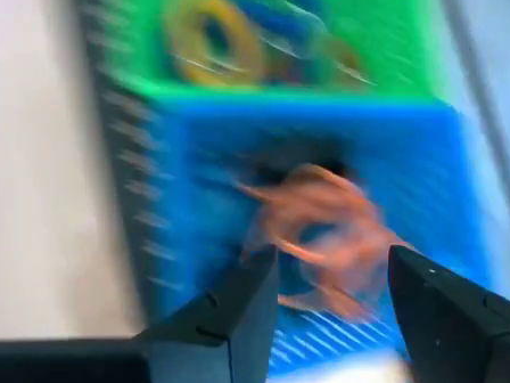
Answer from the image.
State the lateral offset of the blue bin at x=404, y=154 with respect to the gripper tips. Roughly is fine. Roughly 5 centimetres right.
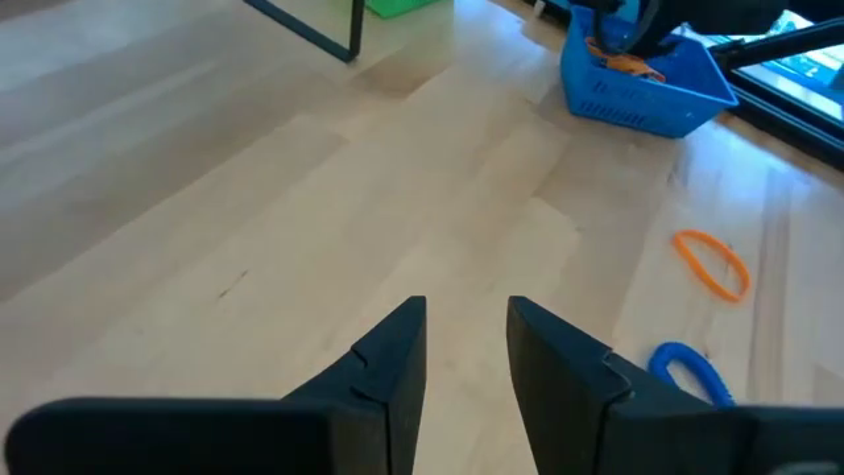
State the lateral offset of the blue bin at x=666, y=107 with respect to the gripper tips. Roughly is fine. Roughly 22 centimetres right.
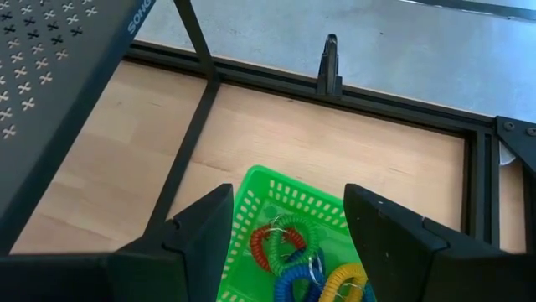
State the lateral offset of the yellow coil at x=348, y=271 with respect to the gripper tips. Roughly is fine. Roughly 5 centimetres right.
